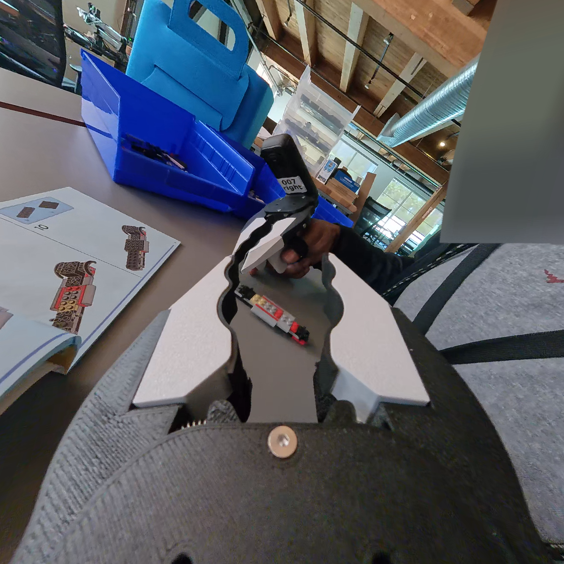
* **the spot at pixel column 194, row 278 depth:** 10.3 in.
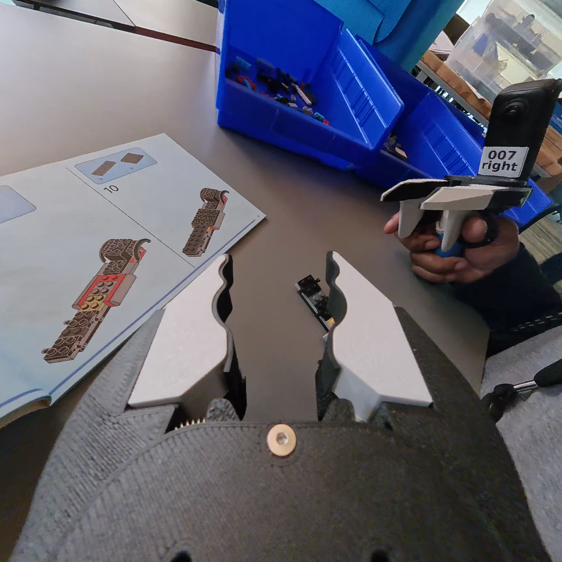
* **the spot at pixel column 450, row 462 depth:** 2.0 in.
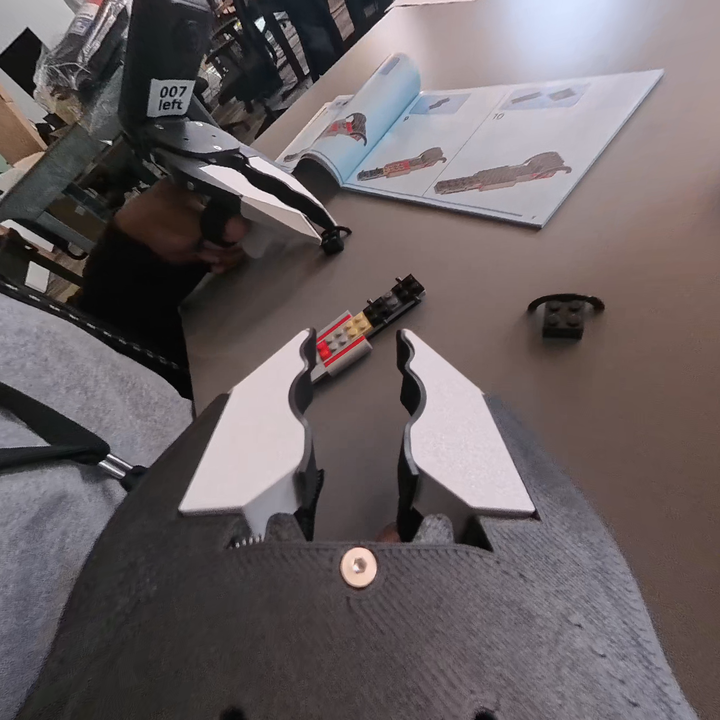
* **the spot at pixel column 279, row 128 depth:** 17.6 in.
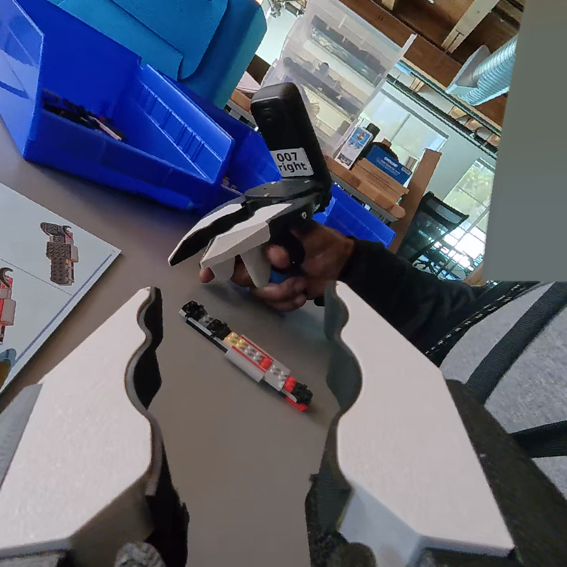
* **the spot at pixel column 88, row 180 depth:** 17.0 in.
